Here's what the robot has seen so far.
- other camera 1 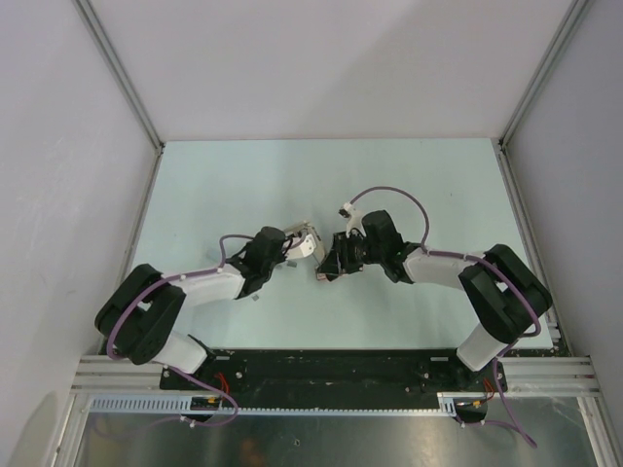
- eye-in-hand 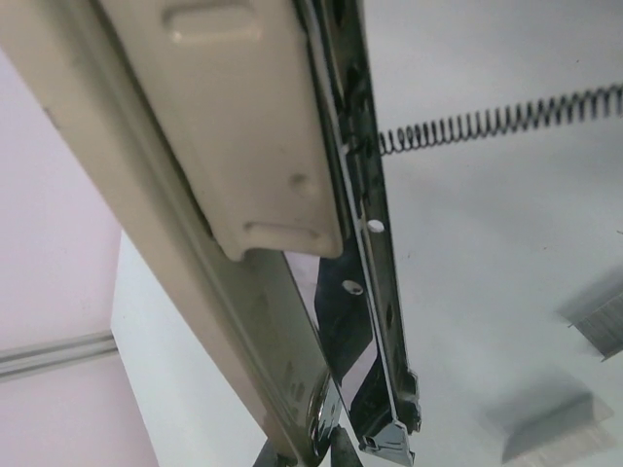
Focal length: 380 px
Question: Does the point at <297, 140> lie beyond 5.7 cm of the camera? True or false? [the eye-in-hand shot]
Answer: False

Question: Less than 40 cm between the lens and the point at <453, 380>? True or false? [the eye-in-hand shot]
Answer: True

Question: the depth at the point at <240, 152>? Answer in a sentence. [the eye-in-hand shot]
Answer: The depth of the point at <240, 152> is 4.4 cm.

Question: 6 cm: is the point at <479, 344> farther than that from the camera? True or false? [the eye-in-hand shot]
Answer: True

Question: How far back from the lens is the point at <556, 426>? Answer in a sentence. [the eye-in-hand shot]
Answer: The picture puts the point at <556, 426> at a depth of 14.1 cm.

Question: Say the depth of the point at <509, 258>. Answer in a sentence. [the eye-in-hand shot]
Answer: Along the camera's viewing axis, the point at <509, 258> is 13.9 cm out.

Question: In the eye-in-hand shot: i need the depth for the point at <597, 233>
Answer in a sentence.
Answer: Seen from the camera, the point at <597, 233> lies at a depth of 11.6 cm.

